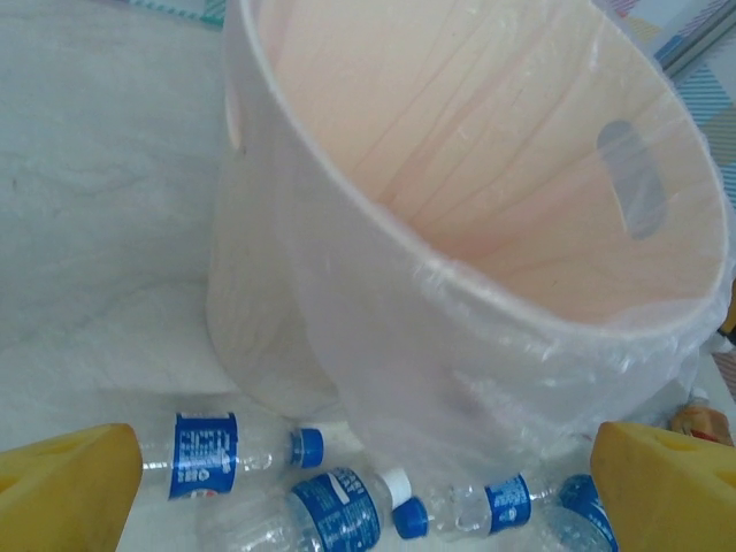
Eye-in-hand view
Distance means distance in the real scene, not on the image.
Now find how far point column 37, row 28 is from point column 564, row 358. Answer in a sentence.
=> Going straight from point column 564, row 358 to point column 37, row 28 covers 0.587 meters.
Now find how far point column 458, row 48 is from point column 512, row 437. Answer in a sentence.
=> Going straight from point column 512, row 437 to point column 458, row 48 covers 0.281 meters.
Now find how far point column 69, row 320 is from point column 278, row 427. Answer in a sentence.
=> Going straight from point column 278, row 427 to point column 69, row 320 covers 0.188 meters.
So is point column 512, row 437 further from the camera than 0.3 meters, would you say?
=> No
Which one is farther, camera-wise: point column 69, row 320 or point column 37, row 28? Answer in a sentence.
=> In this photo, of point column 69, row 320 and point column 37, row 28, the more distant one is point column 37, row 28.
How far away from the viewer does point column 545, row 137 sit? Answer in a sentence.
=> Point column 545, row 137 has a depth from the camera of 0.335 meters.
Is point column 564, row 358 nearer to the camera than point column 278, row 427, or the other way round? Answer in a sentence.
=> The nearer to the camera, of point column 278, row 427 and point column 564, row 358, is point column 564, row 358.
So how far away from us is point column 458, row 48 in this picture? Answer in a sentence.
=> Measured from the camera, point column 458, row 48 is 0.327 meters away.
